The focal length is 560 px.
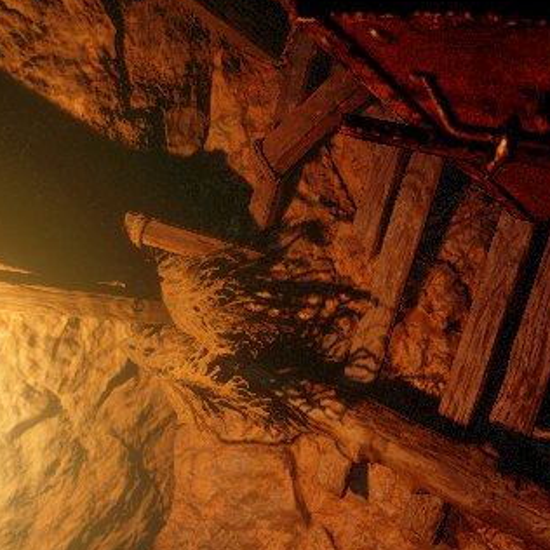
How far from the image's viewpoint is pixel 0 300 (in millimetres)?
3065

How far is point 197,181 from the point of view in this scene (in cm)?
423

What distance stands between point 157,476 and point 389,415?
2.31m

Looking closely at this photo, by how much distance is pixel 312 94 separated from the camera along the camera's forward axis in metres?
3.58

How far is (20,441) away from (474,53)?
385 cm

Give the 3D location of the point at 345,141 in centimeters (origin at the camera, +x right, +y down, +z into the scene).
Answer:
(52, -90, 394)

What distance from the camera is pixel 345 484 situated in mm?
3528

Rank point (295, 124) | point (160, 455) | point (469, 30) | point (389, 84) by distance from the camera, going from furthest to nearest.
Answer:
point (160, 455)
point (295, 124)
point (389, 84)
point (469, 30)

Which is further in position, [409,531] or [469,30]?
[409,531]

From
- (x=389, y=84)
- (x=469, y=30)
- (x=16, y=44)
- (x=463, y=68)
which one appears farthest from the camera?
(x=16, y=44)

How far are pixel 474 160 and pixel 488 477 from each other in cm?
234

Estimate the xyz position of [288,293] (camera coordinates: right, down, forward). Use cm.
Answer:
(11, 14, 378)

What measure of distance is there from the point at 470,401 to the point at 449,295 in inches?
28.5

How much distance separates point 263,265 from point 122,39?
1503mm

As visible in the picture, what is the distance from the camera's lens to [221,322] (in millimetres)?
3396

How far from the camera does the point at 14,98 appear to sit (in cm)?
337

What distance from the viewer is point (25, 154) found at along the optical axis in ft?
11.4

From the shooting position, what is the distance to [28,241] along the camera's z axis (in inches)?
129

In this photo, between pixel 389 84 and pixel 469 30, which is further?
pixel 389 84

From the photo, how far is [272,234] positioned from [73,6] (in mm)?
1633

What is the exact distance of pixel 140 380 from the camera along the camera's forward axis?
4176 millimetres

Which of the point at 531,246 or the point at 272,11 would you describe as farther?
the point at 272,11

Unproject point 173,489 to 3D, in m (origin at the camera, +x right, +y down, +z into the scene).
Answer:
(-0.81, 1.80, 4.68)
